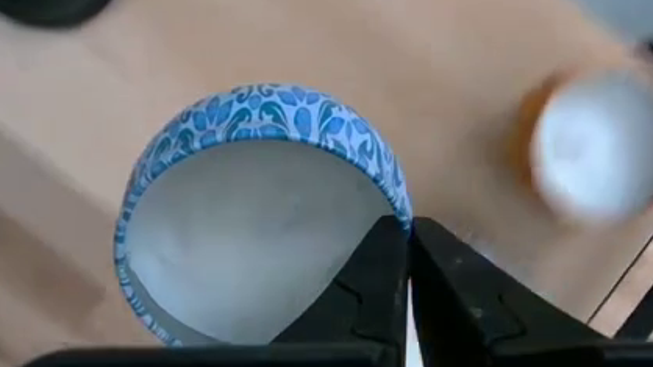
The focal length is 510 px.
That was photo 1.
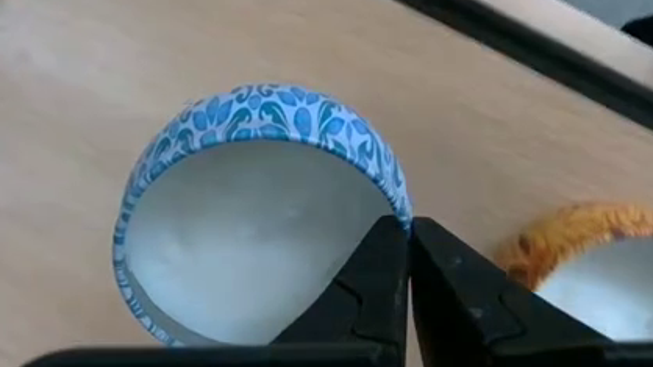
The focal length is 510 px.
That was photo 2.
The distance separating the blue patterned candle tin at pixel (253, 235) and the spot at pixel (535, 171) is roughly 3.1 inches.
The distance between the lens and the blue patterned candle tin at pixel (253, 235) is 4.5 inches.
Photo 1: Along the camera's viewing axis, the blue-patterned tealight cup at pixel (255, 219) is 4.4 inches out.
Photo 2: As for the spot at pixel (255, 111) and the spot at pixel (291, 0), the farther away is the spot at pixel (291, 0).
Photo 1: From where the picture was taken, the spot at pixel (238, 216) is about 4.4 inches away.
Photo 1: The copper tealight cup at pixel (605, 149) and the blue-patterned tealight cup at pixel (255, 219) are 5.6 inches apart.
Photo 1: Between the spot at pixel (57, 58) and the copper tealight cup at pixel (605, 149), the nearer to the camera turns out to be the copper tealight cup at pixel (605, 149).
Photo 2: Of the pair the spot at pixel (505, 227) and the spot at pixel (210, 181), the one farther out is the spot at pixel (505, 227).
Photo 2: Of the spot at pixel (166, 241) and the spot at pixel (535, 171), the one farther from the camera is the spot at pixel (535, 171).
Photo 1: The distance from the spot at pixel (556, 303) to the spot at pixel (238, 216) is 6.4 inches.
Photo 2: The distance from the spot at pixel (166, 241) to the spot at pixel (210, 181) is 0.7 inches.
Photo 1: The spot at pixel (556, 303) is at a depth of 8.5 inches.
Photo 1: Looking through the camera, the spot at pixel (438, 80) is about 8.2 inches away.
